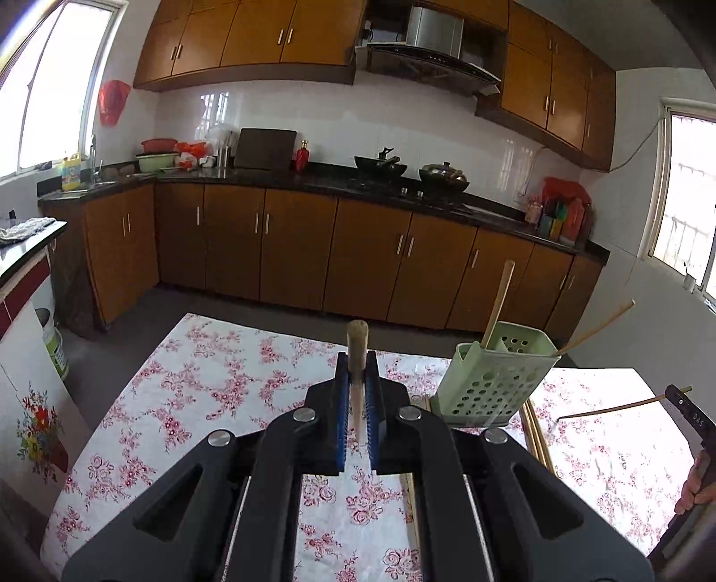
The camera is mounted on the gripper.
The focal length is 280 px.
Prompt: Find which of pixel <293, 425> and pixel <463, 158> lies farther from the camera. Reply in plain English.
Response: Of pixel <293, 425> and pixel <463, 158>, the more remote from the camera is pixel <463, 158>.

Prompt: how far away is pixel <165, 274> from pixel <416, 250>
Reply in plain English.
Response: Pixel <165, 274> lies at a distance from pixel <416, 250> of about 1.58 m.

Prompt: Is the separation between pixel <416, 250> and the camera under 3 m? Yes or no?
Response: yes

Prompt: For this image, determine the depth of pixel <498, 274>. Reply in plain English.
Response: The depth of pixel <498, 274> is 1.47 m.

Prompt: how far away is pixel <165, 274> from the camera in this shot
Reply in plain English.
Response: From the viewpoint of this photo, pixel <165, 274> is 1.50 m away.

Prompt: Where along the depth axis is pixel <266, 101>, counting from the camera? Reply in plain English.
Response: The distance from the camera to pixel <266, 101> is 1.52 m.

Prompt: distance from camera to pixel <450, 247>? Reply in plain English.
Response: The z-distance from the camera to pixel <450, 247> is 1.41 m.

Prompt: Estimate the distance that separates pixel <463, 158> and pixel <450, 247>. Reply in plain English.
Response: Between pixel <463, 158> and pixel <450, 247>, the distance is 0.80 m.

